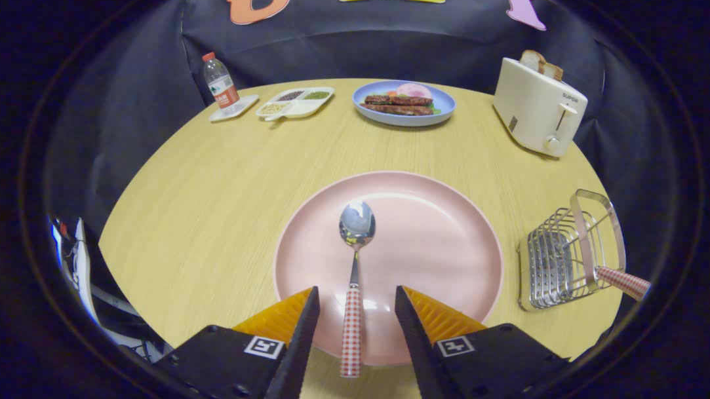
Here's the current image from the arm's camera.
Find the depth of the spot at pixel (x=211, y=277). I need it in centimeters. 17.7 cm.
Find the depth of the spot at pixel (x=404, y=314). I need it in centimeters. 11.0 cm.
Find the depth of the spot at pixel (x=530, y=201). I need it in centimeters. 20.7 cm.
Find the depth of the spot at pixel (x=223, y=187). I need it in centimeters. 26.6 cm.
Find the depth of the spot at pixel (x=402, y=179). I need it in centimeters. 21.3 cm.
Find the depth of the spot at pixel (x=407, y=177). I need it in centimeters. 21.1 cm.
